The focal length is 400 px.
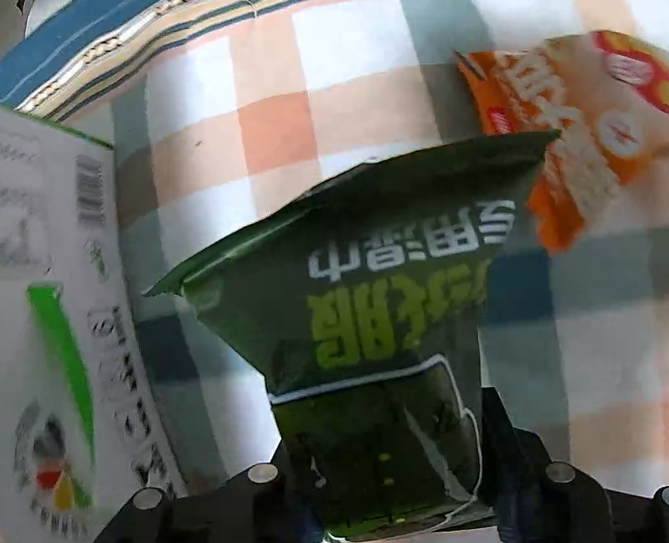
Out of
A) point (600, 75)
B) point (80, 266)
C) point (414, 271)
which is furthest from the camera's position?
point (80, 266)

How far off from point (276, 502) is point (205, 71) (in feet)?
0.516

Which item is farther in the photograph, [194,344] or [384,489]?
[194,344]

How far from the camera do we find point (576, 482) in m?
0.060

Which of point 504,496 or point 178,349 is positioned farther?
point 178,349

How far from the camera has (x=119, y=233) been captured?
0.517ft

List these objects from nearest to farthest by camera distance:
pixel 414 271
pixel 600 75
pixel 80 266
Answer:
pixel 414 271 < pixel 600 75 < pixel 80 266

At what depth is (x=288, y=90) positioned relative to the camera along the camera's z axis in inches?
5.49

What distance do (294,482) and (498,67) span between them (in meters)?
0.145

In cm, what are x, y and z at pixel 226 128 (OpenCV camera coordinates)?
(-4.4, -5.6, 14.6)

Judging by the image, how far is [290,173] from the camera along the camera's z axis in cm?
14.1

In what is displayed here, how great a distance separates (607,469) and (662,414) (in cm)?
3.3

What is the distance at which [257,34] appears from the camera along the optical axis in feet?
0.465

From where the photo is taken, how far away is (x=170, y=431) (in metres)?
0.155

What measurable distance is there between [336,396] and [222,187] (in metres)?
0.102

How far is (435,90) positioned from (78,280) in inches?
6.03

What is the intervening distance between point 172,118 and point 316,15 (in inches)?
2.84

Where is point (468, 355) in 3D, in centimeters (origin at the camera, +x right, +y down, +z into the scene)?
(2.7, 1.7, 7.5)

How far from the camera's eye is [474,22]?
123mm

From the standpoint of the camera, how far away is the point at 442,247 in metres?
0.068

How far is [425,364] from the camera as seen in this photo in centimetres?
7.1

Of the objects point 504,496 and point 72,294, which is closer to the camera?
point 504,496

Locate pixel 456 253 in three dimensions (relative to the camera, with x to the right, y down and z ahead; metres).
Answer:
(0.021, -0.003, 0.068)
